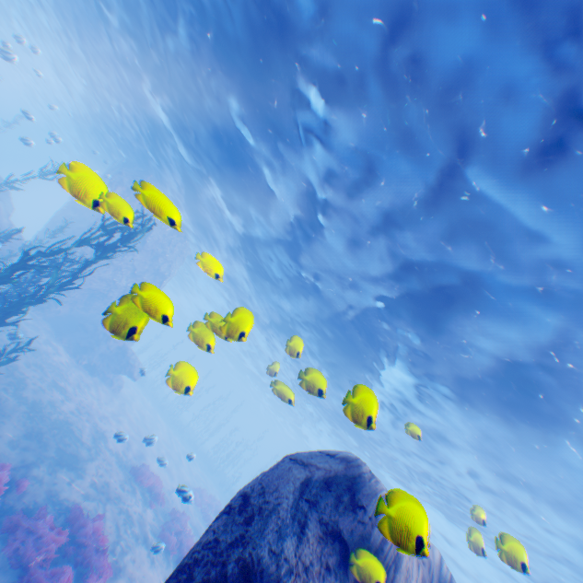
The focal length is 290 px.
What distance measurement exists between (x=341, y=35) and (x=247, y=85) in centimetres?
449

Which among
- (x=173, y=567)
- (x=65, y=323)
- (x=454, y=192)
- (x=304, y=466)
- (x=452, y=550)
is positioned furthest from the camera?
(x=452, y=550)

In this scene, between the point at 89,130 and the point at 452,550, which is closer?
the point at 452,550

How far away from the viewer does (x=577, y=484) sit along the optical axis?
10.5 metres

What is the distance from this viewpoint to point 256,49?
30.7 ft

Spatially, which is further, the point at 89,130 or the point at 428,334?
the point at 89,130

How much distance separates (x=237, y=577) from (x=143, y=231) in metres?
10.4

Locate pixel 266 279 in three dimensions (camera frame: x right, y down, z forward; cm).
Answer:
(-170, -82, 2013)

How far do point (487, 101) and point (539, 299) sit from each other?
499cm

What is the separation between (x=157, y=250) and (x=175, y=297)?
3900cm

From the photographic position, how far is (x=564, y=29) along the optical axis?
15.6 feet

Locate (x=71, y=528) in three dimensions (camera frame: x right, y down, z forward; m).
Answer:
(-6.96, 7.48, 9.34)

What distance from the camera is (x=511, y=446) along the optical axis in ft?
38.9

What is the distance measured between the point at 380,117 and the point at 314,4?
3.13 meters

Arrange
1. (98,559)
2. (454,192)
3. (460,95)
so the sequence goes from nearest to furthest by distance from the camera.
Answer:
(460,95) → (454,192) → (98,559)

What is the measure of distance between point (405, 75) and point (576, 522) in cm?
1738

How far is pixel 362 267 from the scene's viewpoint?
472 inches

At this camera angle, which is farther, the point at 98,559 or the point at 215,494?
the point at 215,494

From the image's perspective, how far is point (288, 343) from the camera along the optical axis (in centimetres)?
678

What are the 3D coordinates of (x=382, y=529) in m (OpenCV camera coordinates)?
(0.75, 1.97, 2.45)

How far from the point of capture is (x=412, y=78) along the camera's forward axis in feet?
22.0

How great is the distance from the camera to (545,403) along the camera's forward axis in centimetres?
941

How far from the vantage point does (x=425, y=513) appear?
252 cm
